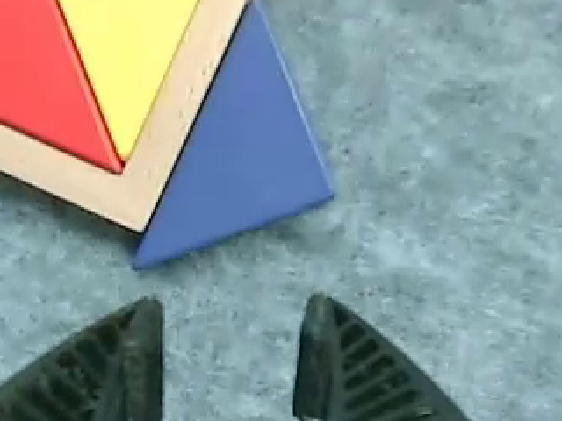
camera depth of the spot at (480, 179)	7.2 inches
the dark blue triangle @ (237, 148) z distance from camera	6.9 inches
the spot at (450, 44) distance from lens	7.2 inches
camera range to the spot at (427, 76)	7.2 inches
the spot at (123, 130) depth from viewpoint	6.8 inches
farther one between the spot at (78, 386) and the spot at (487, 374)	the spot at (487, 374)
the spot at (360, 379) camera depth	4.1 inches
